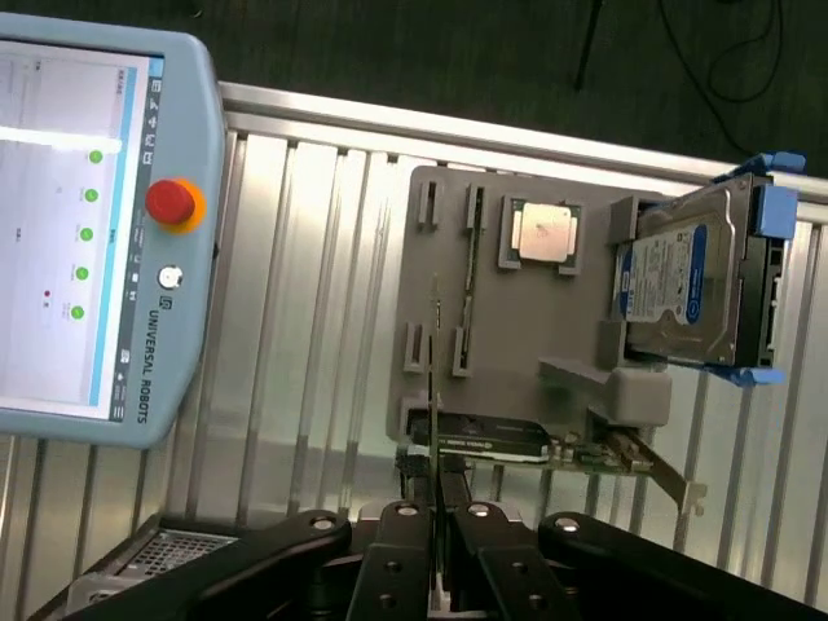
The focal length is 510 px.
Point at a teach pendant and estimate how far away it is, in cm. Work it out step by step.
Position in the image: (78, 220)
Edges: (113, 26), (113, 444)
Span in pixels = 444 - 26 = 418 px
Actual span ≈ 29.5 cm
Distance from the camera = focal length * actual span / span in pixels = 510 * 29.5 / 418 = 36.0 cm
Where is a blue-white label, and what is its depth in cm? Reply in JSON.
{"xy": [699, 272], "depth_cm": 28.9}
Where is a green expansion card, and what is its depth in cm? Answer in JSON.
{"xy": [518, 446], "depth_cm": 32.8}
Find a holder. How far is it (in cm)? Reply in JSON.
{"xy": [518, 351], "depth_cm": 40.0}
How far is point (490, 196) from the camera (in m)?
0.398
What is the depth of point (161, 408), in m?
0.355
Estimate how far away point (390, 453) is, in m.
0.406
